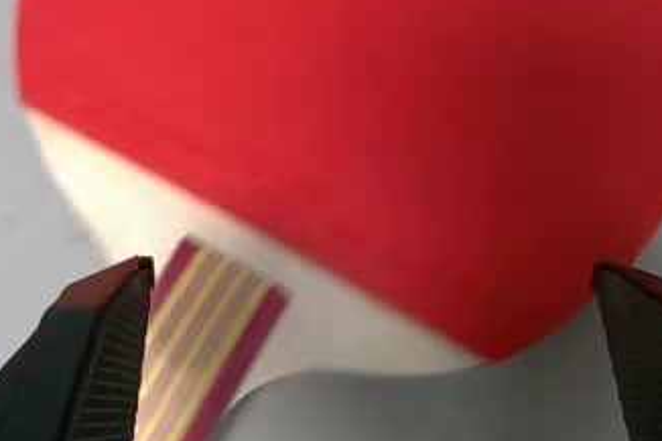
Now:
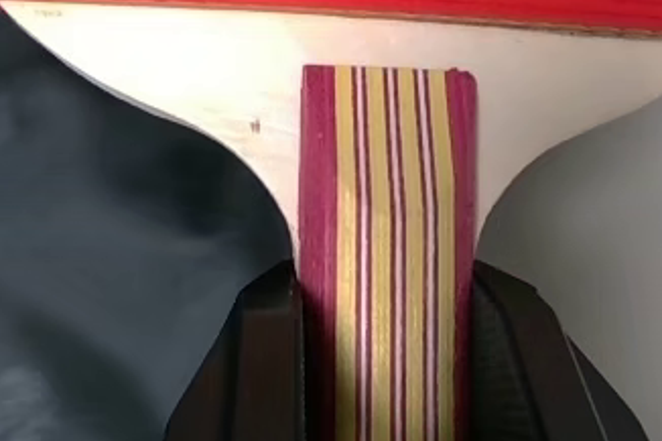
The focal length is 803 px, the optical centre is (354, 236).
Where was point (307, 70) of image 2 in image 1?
moved
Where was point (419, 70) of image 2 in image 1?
moved
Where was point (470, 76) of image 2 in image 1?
moved
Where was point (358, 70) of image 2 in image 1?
moved
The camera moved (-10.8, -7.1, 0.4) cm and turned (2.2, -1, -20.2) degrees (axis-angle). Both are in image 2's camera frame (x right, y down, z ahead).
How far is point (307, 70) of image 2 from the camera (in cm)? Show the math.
In image 1: it moved, so can't triangulate
Depth by eye ≈ 12.2 cm
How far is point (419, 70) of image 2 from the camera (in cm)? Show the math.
In image 1: it moved, so can't triangulate
Depth by eye ≈ 12.1 cm
